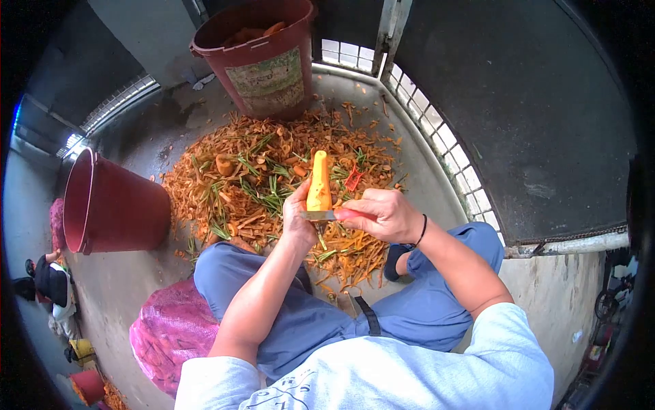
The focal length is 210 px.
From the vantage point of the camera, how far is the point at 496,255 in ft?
1.08

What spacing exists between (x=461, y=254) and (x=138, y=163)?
1.59 m

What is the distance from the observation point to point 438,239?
12.49 inches

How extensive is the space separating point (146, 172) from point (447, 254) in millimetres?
1416

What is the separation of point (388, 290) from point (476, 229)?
53.6 cm

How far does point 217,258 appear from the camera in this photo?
356mm

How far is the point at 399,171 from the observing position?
0.88 m

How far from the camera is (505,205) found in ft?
1.76

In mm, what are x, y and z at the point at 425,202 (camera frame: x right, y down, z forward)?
(456, -28, 872)

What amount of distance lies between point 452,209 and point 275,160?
0.80m

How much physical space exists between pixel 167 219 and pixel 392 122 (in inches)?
47.93

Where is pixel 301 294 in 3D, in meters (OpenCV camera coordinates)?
(-0.053, 0.201, 0.461)

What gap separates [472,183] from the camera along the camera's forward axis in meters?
0.85

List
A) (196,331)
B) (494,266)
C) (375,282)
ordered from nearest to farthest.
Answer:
1. (494,266)
2. (196,331)
3. (375,282)

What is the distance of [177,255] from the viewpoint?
2.742ft

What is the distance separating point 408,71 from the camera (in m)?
0.72

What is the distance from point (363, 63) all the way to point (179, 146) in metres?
1.09

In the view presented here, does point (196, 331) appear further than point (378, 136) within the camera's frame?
No

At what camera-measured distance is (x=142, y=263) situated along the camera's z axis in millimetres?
836

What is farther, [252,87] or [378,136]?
[378,136]

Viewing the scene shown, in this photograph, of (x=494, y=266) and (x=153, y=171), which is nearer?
(x=494, y=266)

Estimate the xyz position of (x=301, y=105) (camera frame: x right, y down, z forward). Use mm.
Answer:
(-107, -473, 881)

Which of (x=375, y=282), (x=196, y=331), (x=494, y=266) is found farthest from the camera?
(x=375, y=282)
